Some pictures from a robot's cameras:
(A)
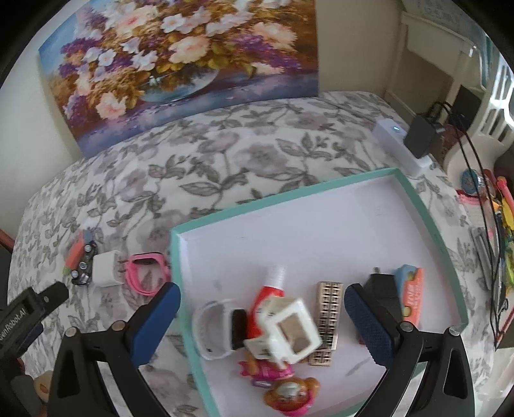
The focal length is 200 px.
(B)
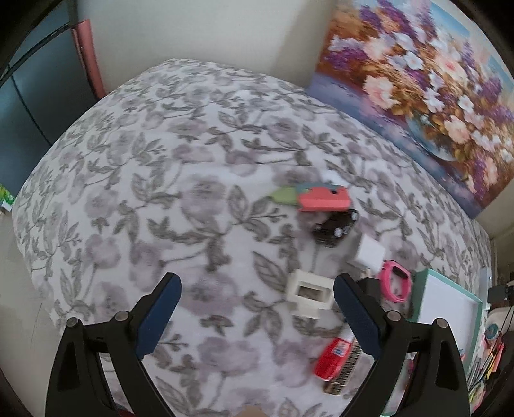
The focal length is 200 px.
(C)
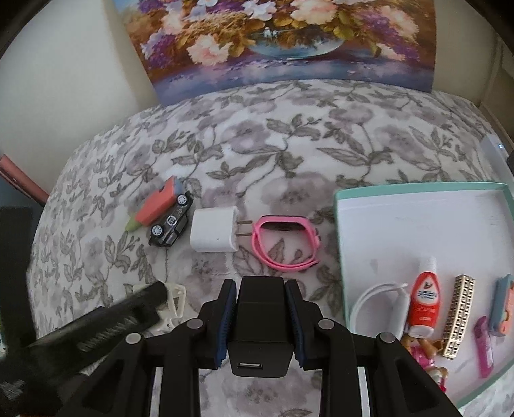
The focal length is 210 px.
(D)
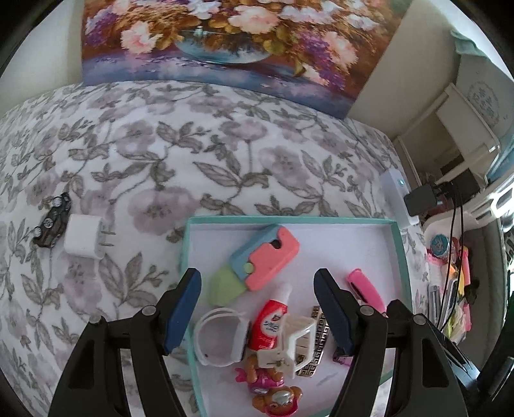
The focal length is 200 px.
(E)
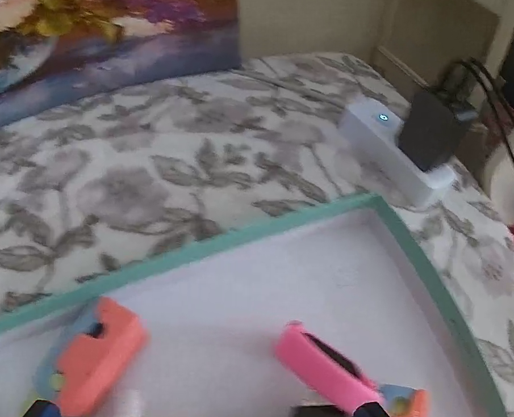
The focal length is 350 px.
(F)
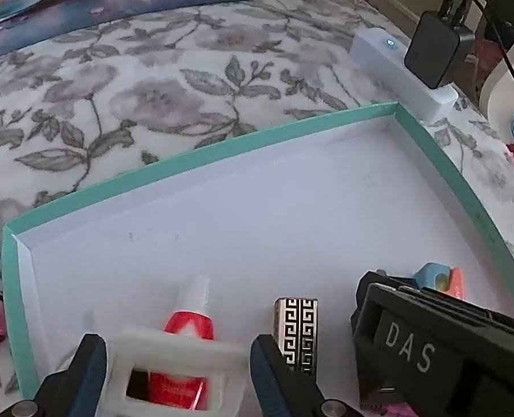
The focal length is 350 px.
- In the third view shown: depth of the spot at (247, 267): 0.19 m
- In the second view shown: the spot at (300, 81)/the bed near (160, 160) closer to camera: the bed near (160, 160)
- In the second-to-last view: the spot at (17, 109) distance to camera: 0.32 m
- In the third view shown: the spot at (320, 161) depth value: 0.22 m
